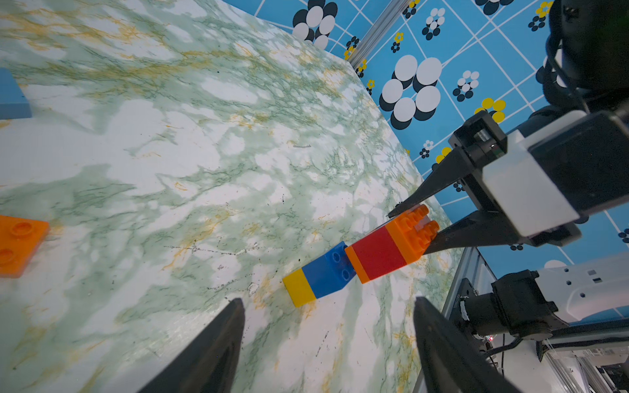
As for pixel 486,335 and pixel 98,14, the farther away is pixel 486,335.
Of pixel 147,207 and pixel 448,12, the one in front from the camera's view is pixel 147,207.
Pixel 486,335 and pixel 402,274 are 194mm apart.
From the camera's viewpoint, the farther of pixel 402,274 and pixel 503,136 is pixel 402,274.
